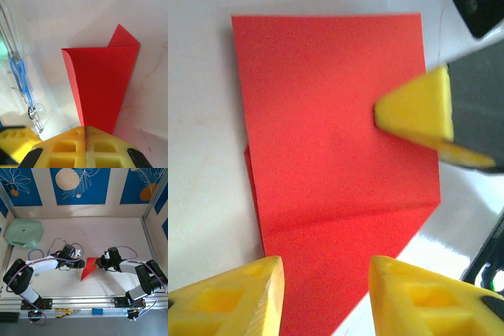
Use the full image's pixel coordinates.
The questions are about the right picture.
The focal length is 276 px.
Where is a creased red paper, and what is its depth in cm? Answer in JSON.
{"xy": [329, 133], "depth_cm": 14.2}
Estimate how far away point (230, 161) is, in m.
0.13
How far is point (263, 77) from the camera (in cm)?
13.0
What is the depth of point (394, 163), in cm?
15.0
